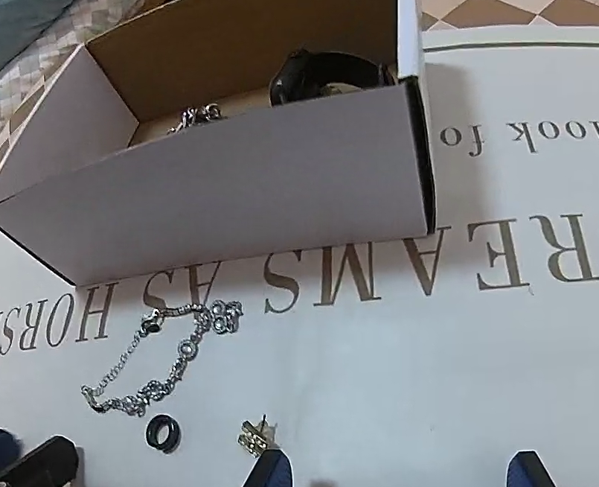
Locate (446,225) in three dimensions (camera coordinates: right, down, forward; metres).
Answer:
(0.054, -0.008, 0.165)

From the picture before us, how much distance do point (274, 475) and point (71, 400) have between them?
131 mm

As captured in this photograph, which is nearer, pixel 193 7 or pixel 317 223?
pixel 317 223

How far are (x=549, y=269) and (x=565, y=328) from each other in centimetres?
2.3

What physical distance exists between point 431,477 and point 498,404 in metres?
0.03

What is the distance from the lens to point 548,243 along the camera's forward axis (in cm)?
14.8

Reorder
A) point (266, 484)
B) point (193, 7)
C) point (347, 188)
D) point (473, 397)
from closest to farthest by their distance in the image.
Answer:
point (266, 484)
point (473, 397)
point (347, 188)
point (193, 7)

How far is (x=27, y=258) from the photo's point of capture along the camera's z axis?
25.4 centimetres

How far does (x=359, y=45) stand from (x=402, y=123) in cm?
12.4

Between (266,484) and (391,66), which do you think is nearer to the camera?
(266,484)

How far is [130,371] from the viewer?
17.7 centimetres

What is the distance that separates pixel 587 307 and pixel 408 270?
64 mm

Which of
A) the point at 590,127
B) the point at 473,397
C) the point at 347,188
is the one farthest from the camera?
the point at 590,127

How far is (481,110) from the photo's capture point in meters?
0.20

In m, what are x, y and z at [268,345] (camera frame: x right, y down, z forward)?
(-0.012, 0.036, 0.162)

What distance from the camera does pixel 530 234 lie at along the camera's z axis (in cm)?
15.2

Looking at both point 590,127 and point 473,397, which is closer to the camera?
point 473,397

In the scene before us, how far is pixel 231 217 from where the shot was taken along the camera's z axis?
0.544 ft

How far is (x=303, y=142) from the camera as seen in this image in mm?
132

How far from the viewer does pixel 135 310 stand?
19.4 cm

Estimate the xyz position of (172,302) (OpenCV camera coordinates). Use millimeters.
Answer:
(-54, 23, 189)

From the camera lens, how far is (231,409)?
0.15 metres

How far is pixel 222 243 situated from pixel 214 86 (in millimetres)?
118
